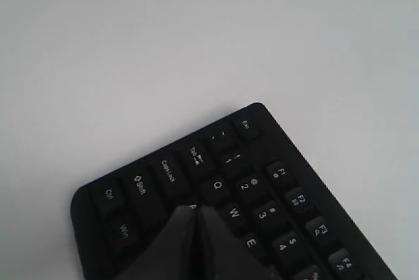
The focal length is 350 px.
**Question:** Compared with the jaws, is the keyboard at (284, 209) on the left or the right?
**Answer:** Confirmed: right.

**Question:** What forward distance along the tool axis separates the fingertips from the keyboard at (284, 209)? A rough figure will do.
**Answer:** Still 7 cm.

